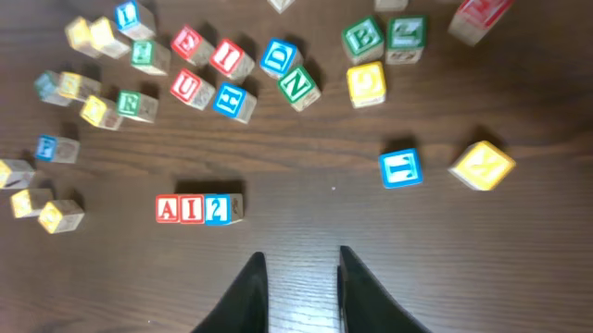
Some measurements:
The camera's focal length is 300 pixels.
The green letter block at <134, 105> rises 1.2in from the tabletop.
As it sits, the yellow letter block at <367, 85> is 1.3in tall.
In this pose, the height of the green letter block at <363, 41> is 1.2in.
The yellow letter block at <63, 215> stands 1.2in high.
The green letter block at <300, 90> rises 1.2in from the tabletop.
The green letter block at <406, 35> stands 1.2in high.
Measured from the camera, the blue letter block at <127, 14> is 13.8in away.
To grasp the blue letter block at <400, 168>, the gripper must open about 1.3in.
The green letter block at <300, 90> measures 1.2in across.
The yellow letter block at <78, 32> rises 1.2in from the tabletop.
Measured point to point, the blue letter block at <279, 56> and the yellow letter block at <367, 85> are 3.6in apart.
